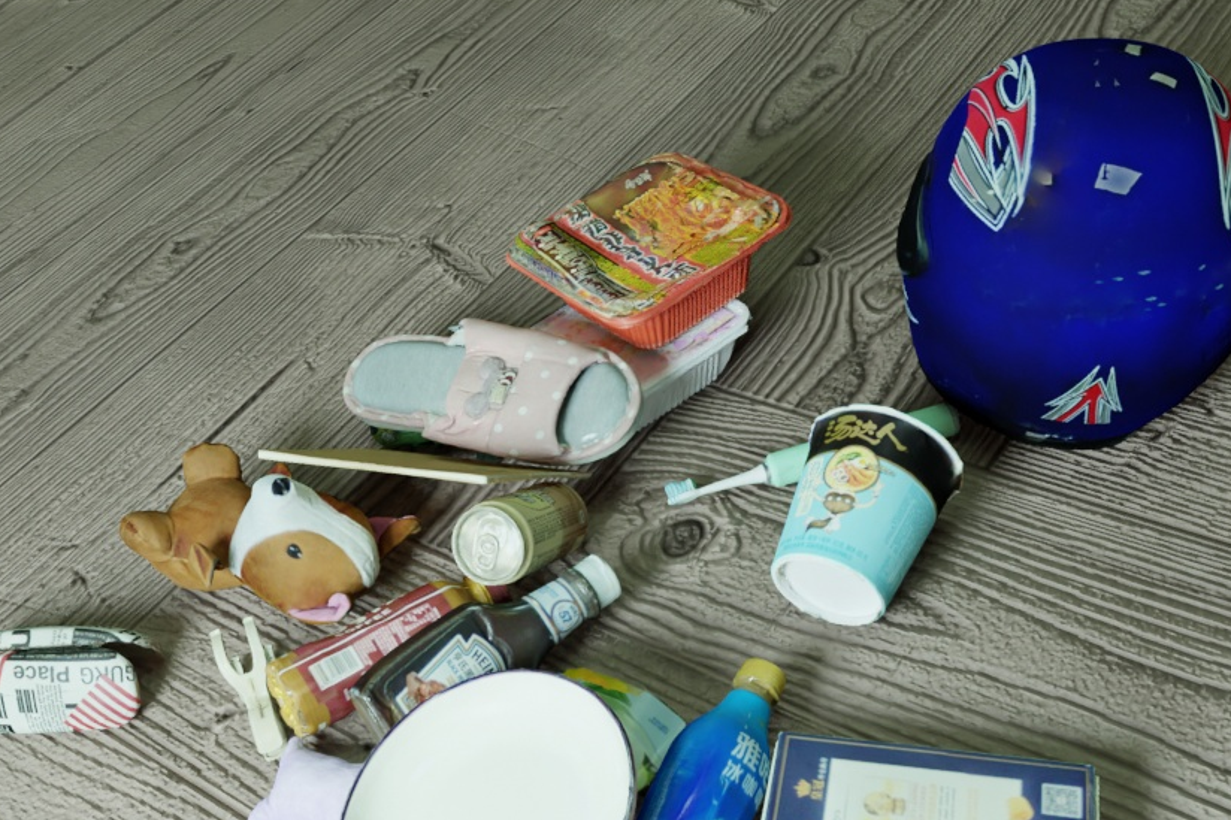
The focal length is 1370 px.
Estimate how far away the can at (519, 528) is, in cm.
97.1
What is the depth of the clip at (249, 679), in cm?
96.0
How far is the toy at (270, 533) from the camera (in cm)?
102.5
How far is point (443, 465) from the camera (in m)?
1.03
